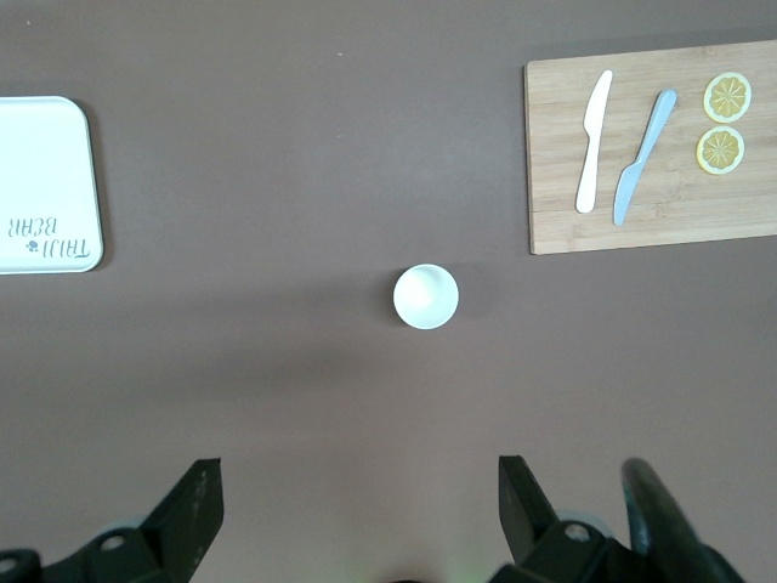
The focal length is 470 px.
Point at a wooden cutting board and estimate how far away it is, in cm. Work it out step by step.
Pixel: (681, 203)
Opposite edges: (646, 52), (662, 243)
Apparent size = √((662 - 646)² + (243 - 52)²) = 192 px
True size ≈ 23.9 cm
Depth = focal length · true size / apparent size = 470 · 23.9 / 192 = 58.5 cm
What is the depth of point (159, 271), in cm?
62.3
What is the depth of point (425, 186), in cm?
60.9
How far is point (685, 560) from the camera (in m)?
0.091
